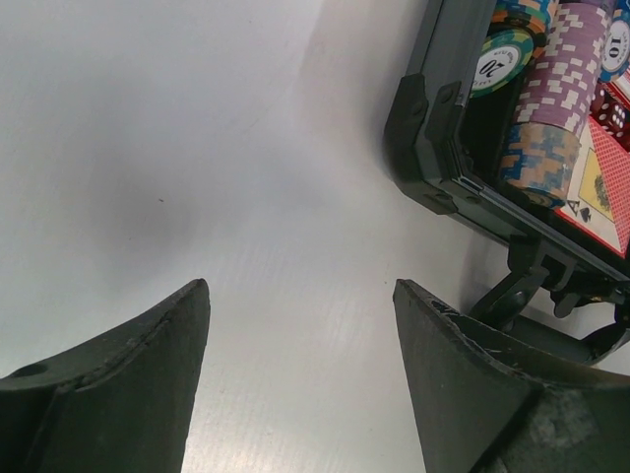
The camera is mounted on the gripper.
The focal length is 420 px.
- What's farther from the viewpoint: the point at column 69, row 423 or the point at column 428, row 356?
1) the point at column 69, row 423
2) the point at column 428, row 356
- 2)
- depth of the point at column 471, row 269 relative to the point at column 370, row 360, how much more
1) 0.114 meters
2) 0.211 meters
3) 0.033 meters
4) 0.062 meters
- 3)
- What's the depth of the point at column 626, row 191 in this frame?
1) 0.473 meters
2) 0.279 meters
3) 0.164 meters
- 2)
- What's the 3D distance the point at column 484, row 308 to the point at column 428, row 356?
1) 0.133 meters
2) 0.457 meters
3) 0.246 meters
- 1)
- between the point at column 484, row 308 and the point at column 132, row 182 which is further from camera
1) the point at column 132, row 182
2) the point at column 484, row 308
- 2)
